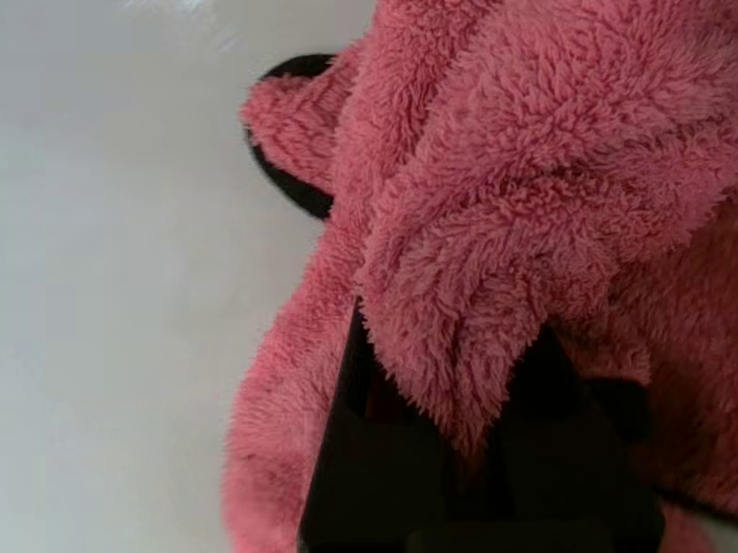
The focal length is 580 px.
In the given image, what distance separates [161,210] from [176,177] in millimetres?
11

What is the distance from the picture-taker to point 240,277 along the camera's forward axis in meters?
0.19

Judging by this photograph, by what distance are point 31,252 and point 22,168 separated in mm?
27

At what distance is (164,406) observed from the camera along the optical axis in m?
0.19

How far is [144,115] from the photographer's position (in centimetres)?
18.8

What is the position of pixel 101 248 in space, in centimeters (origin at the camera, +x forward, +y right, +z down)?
(18.6, -8.4, -0.9)

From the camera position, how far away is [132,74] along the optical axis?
18.9 centimetres

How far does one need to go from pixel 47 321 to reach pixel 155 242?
41 mm

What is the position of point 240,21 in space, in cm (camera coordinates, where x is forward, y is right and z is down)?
(18.6, -4.1, -8.2)

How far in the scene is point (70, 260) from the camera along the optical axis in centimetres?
18.6

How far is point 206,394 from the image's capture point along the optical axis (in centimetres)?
18.7

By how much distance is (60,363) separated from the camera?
186mm

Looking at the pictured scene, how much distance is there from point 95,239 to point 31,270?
2.3cm

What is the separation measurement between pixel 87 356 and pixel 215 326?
0.131ft

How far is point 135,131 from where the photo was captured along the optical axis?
188 millimetres

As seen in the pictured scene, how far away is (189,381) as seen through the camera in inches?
7.36

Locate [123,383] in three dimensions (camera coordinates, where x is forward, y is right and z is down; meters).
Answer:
(0.187, -0.077, 0.033)

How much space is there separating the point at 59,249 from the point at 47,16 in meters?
0.08
